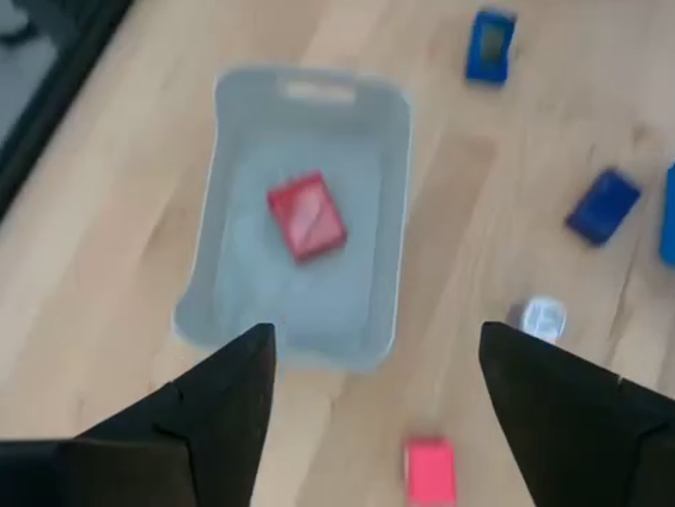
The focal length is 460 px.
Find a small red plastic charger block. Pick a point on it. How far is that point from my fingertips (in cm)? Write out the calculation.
Where the fingertips would meet: pixel (376, 338), depth ≈ 11.0 cm
Small red plastic charger block: pixel (300, 202), depth ≈ 35.0 cm
Ahead = object depth - fingertip depth = 35.0 - 11.0 = 24.0 cm
Right of the fingertips ≈ -3.6 cm
Down from the fingertips ≈ -6.2 cm
Distance = √(ahead² + right² + down²) = √(24.0² + (-3.6)² + (-6.2)²) = 25.0 cm
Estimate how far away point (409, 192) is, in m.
0.388
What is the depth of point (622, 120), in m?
0.410
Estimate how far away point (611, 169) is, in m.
0.383
